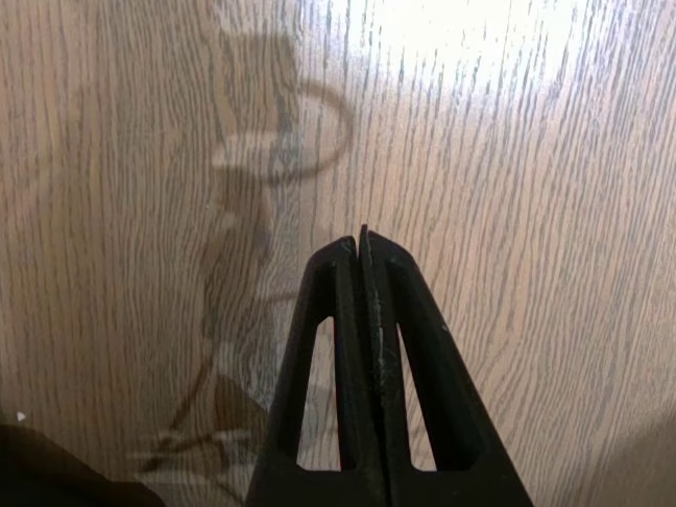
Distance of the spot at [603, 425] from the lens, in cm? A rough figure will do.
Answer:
approximately 54 centimetres
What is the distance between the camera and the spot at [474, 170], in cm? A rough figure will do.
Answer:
approximately 46 centimetres
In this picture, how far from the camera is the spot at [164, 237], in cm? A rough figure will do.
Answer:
approximately 47 centimetres
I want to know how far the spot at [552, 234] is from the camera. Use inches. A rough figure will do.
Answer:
approximately 19 inches
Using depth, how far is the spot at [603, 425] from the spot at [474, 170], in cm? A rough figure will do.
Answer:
approximately 24 centimetres
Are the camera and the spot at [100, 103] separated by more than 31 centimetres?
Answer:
yep
